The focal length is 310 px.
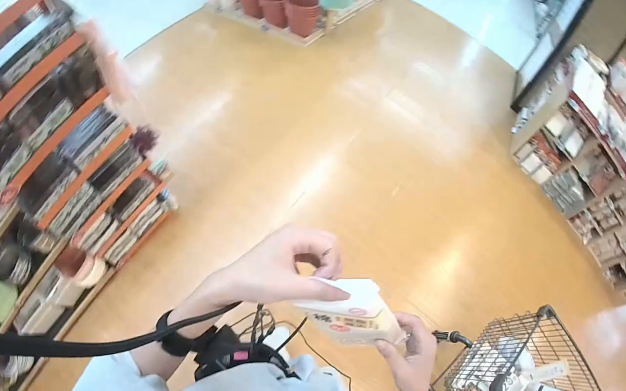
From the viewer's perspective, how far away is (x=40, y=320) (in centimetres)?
100.8

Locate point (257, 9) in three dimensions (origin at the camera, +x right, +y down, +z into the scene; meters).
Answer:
(-0.403, -1.668, 2.316)

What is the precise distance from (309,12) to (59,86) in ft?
7.116

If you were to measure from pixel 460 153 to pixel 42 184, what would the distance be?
2309mm

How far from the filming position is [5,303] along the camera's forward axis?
81.1 cm

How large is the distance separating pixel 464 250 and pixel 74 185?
6.329 feet

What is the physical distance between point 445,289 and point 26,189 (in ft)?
6.476

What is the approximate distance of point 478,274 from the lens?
1.565 metres

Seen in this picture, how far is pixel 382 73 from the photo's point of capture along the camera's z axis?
7.361 feet

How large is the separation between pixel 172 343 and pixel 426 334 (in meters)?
0.318

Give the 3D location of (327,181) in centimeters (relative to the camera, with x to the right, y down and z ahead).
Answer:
(8.5, -8.1, 173.0)

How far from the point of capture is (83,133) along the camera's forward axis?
0.829 meters

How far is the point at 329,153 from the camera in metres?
1.769

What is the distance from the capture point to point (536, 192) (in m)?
1.944

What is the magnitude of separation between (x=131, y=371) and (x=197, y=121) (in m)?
1.815

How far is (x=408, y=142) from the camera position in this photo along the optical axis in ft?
6.205

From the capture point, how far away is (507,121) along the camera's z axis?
233.8 cm

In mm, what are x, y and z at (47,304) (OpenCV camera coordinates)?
(-1338, 524, 1037)
